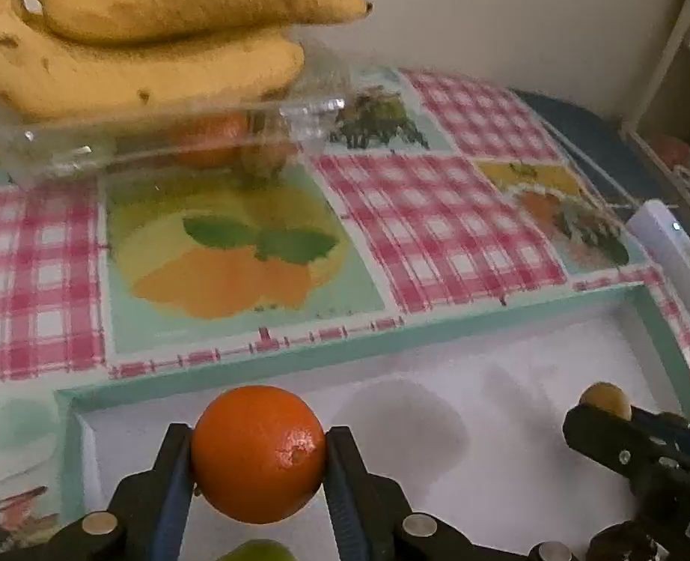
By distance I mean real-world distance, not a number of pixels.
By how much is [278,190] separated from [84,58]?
0.12m

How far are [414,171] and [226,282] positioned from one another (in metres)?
0.16

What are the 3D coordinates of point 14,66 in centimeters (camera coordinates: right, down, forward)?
(-13.3, -9.6, 14.2)

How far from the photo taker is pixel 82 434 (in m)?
0.12

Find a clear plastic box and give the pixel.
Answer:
(163, 137)

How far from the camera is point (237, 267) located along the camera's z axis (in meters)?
0.20

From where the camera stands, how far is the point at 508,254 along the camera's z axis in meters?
0.25

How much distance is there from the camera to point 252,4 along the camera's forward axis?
20.5 centimetres

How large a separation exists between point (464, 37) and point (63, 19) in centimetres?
34.9

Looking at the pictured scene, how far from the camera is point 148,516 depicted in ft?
0.22

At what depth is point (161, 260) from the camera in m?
0.19

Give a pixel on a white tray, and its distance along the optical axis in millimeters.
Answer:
(507,358), 205 millimeters

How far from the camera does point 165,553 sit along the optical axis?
0.07 meters

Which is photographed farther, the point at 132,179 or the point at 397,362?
the point at 132,179

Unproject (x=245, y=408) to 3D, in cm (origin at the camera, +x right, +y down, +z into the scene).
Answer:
(-2.2, 2.9, 10.0)

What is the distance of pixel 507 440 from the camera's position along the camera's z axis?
180mm

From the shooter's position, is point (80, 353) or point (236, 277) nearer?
point (80, 353)

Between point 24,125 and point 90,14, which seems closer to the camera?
point 24,125

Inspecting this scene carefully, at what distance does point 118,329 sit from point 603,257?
0.968ft
